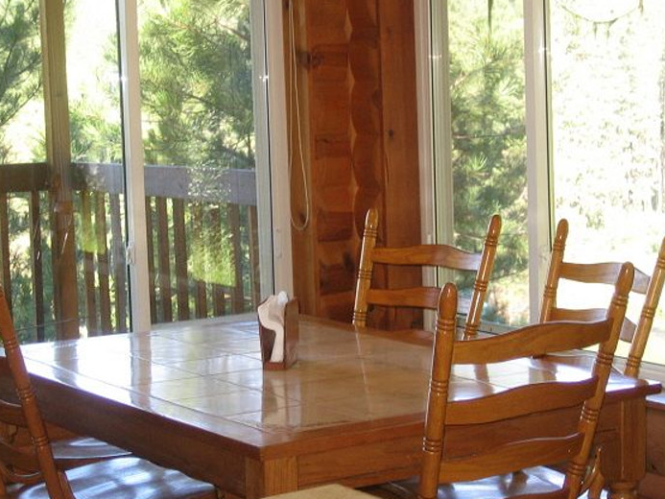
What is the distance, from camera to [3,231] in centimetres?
381

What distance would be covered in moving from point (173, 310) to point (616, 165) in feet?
5.50

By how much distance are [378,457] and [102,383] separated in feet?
2.37

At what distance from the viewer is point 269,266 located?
4.44 meters

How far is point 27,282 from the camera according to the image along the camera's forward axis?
3887 mm

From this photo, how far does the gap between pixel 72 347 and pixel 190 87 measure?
1.47m

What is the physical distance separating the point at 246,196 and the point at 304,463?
7.96 feet

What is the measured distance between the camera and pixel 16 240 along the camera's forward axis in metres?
3.85

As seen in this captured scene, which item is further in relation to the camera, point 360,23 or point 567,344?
point 360,23

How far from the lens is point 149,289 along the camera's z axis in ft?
13.6

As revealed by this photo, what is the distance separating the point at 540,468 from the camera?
2.78 metres

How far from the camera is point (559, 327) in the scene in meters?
2.09

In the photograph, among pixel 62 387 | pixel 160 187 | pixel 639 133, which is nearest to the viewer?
pixel 62 387

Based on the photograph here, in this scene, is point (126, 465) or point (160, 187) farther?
point (160, 187)

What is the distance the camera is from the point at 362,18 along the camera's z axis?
434 cm

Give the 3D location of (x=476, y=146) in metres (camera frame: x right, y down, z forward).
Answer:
(0.52, -0.37, 4.15)

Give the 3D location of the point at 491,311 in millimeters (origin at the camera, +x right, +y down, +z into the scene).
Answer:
(570, 221, 4145)

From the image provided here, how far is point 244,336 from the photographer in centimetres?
314

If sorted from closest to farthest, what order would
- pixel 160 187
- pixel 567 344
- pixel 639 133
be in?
pixel 567 344 → pixel 639 133 → pixel 160 187

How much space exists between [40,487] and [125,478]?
0.19 m

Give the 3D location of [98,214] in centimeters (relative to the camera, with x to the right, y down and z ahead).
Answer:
(-81, -12, 401)

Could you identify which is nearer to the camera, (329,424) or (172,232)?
(329,424)

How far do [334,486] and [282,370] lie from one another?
120 cm
